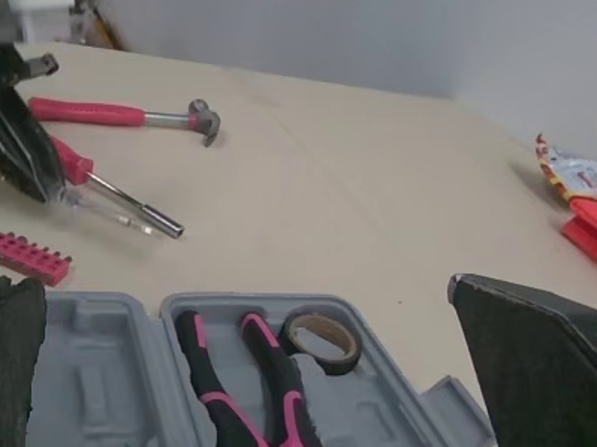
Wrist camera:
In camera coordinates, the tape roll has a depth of 305 mm.
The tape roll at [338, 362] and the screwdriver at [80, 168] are 219 mm apart.
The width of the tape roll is 42 mm.
